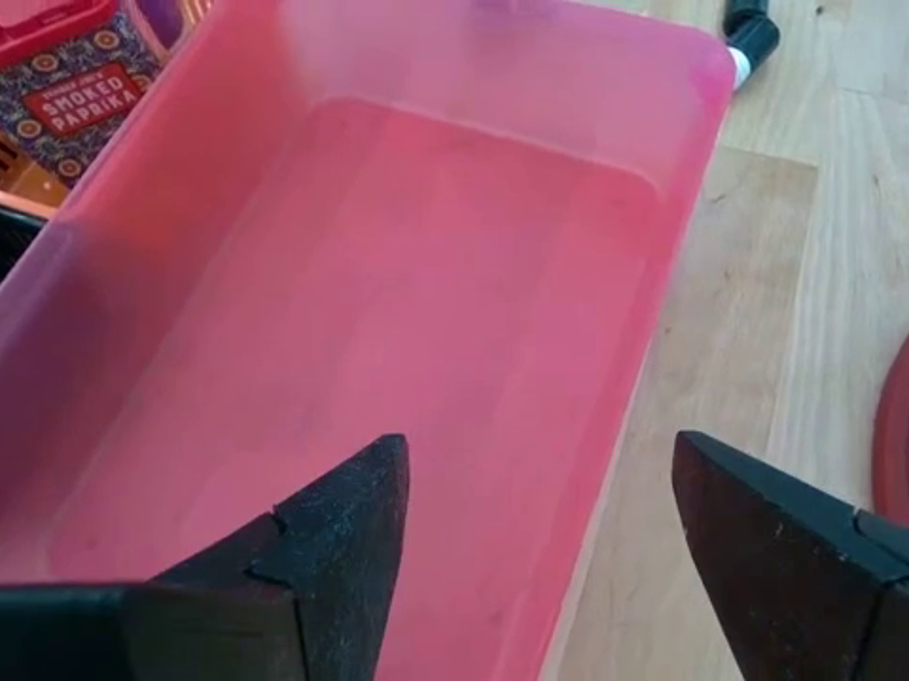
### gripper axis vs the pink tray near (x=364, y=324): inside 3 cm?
No.

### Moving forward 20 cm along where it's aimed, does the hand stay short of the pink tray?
No.

